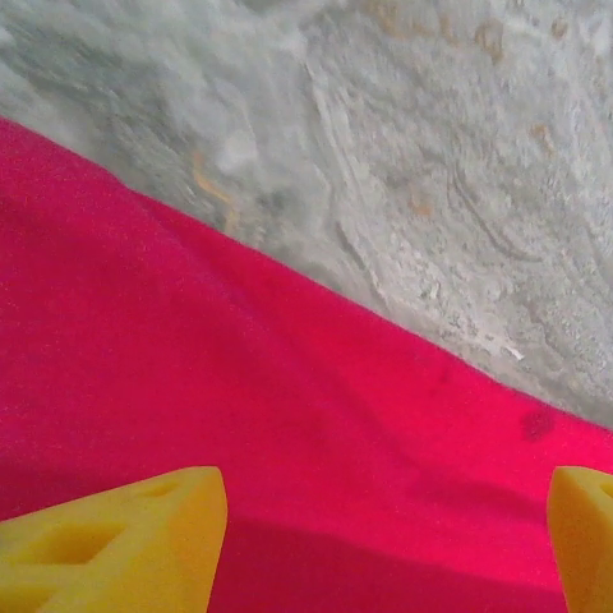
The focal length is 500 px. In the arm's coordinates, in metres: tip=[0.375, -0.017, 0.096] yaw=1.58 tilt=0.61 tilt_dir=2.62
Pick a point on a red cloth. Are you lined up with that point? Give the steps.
Red cloth: at (138, 348)
Spot straight below the gripper: (309, 430)
Gap right in the image ≈ -0.052 m
Gap up in the image ≈ 0.026 m
Image right, in the arm's axes = (cos(yaw), sin(yaw)) = (cos(1.58), sin(1.58)) = (-0.009, 1.000)
Image up, in the arm's axes = (-sin(yaw), cos(yaw)) = (-1.000, -0.009)
Move = gap right × image right + gap up × image up = -0.052 × (-0.009, 1.000) + 0.026 × (-1.000, -0.009) = (-0.026, -0.052) m
Goal = tip + move = (0.375, -0.017) + (-0.026, -0.052) = (0.349, -0.069) m
Distance to move = √((-0.026)² + (-0.052)²) = 0.058 m
Lined up (within 0.02 m)? 0.058 ≥ 0.02, so no
